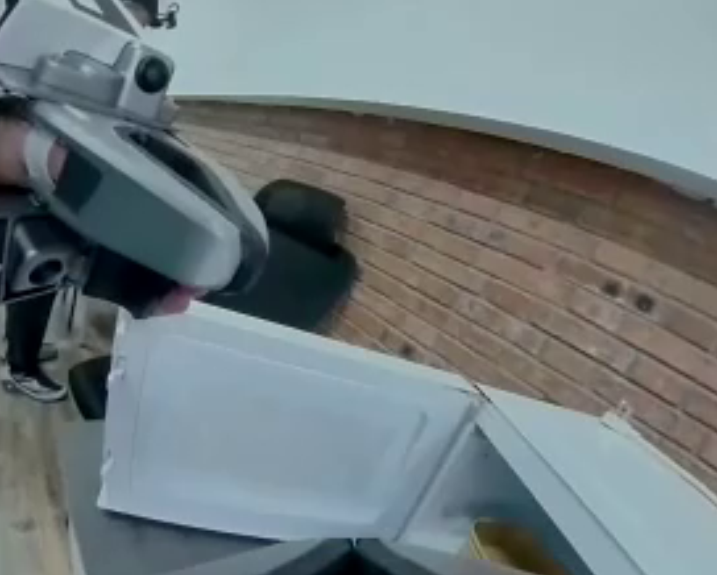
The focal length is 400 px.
Q: Please determine how far apart the spot at [604, 146] and the door seen at [272, 439] are. Answer in meters. Round it. Use a full sentence.
A: The door seen at [272, 439] lies at a distance from the spot at [604, 146] of about 0.73 m.
Q: the depth at the door seen at [272, 439], in meters? Round it. Use a full sentence.
A: The door seen at [272, 439] appears at a camera distance of 0.36 m.
Q: whether the spot at [391, 536] is farther from the viewer than the spot at [230, 428]
A: Yep.
Q: Give the depth of the spot at [388, 331] relative to the camera. Answer in meters. Round it. Use a full sentence.
A: The camera's distance to the spot at [388, 331] comes out to 1.09 m.
Q: What's the length of the vector from the spot at [275, 164] to the spot at [230, 428], in meters? Round it. Use a full sentence.
A: As the crow flies, the spot at [275, 164] to the spot at [230, 428] is 1.43 m.
Q: Quick one: the spot at [604, 146] nearer the lens than the spot at [222, 431]?
A: Nope.
